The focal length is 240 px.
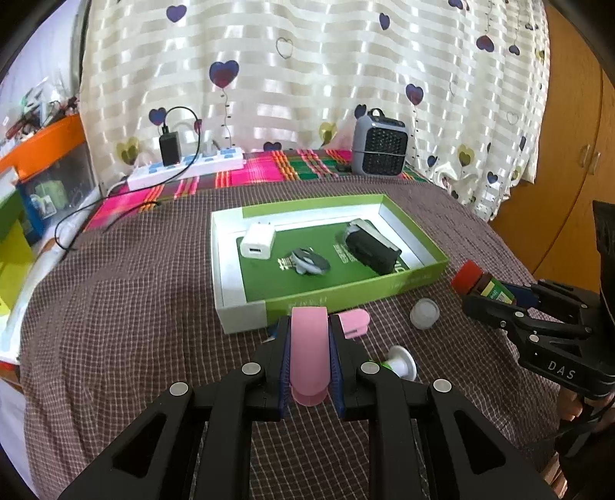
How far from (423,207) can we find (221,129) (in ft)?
1.516

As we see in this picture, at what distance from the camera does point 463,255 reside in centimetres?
29.9

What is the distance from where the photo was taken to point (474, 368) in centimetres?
17.2

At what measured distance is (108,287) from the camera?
0.203 metres

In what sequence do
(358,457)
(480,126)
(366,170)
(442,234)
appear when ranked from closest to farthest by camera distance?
(358,457) < (442,234) < (366,170) < (480,126)

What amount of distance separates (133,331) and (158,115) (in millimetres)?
483

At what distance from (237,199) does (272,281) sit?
179mm

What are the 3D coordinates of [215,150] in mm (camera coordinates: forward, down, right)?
(439, -235, -193)

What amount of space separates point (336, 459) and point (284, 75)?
613 mm

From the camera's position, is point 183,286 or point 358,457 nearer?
point 358,457

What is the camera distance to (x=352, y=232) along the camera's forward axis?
263 mm

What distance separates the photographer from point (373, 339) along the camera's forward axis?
197 mm

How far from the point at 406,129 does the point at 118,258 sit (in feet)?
1.748

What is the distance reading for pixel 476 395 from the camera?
0.151 metres

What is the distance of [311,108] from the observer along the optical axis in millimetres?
477

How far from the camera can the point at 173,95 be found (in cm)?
36.4

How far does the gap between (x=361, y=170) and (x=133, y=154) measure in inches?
21.05

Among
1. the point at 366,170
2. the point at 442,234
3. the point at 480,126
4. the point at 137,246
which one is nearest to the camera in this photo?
the point at 137,246

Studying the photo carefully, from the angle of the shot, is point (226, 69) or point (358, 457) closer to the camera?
point (358, 457)

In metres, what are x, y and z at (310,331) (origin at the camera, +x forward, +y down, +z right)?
(0.105, 0.032, 0.002)

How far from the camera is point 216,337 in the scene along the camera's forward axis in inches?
7.31

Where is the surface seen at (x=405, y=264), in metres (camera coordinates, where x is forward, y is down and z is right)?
(0.269, 0.004, 0.120)

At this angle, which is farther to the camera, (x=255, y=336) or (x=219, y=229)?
(x=219, y=229)
